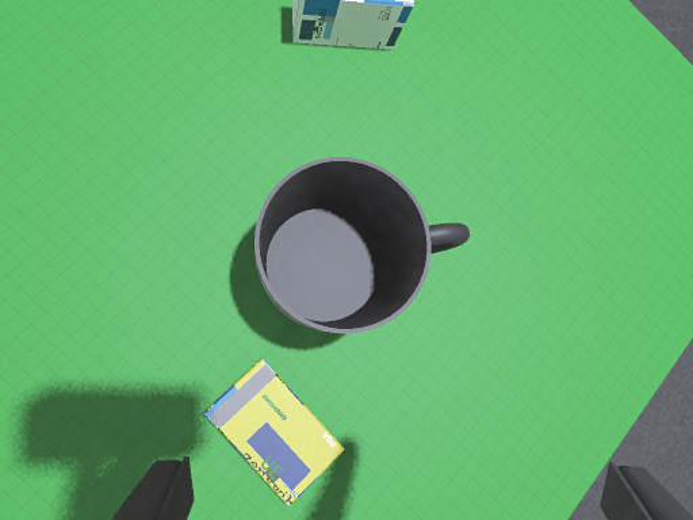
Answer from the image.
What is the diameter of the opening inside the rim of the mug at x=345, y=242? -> 7.4cm.
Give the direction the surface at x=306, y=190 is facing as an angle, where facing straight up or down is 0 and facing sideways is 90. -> 86°.
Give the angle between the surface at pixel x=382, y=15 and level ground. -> 90°.
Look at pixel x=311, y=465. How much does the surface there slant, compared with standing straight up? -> 90°.
